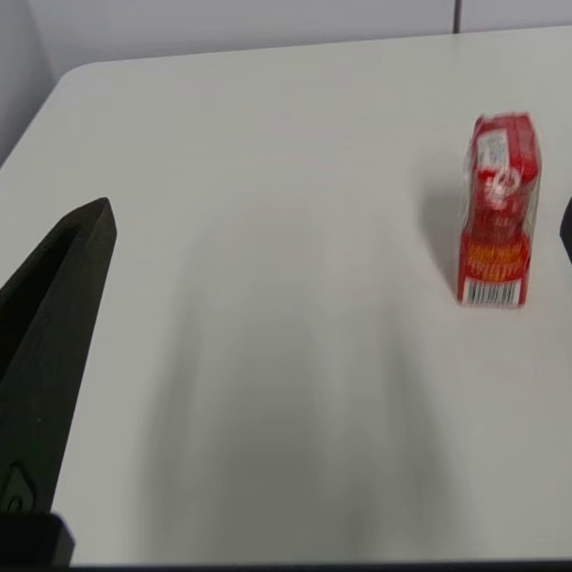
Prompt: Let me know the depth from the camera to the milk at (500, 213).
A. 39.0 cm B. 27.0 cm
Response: B

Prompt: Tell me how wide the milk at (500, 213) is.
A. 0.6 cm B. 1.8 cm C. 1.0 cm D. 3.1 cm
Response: D

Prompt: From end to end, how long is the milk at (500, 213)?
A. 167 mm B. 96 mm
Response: B

